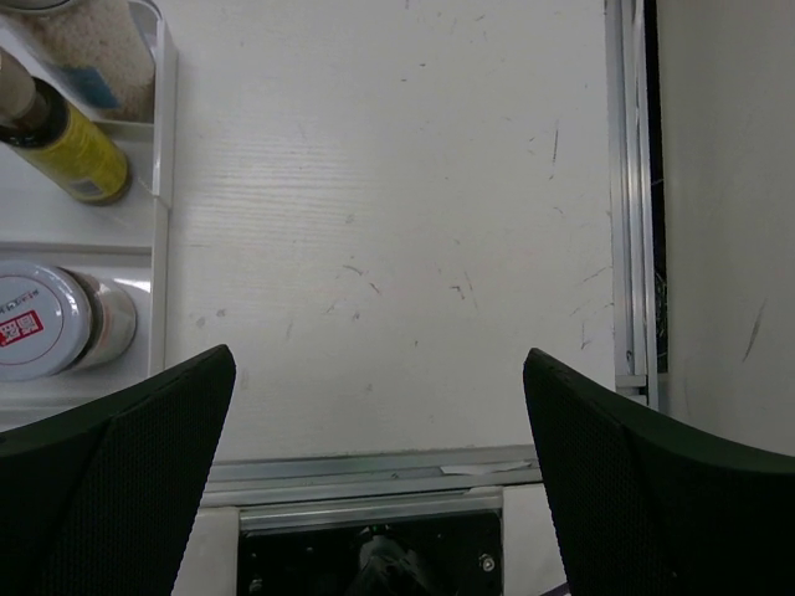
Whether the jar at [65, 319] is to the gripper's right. no
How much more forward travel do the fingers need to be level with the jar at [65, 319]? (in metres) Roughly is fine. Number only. 0.07
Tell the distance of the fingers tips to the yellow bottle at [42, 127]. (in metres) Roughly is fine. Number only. 0.21
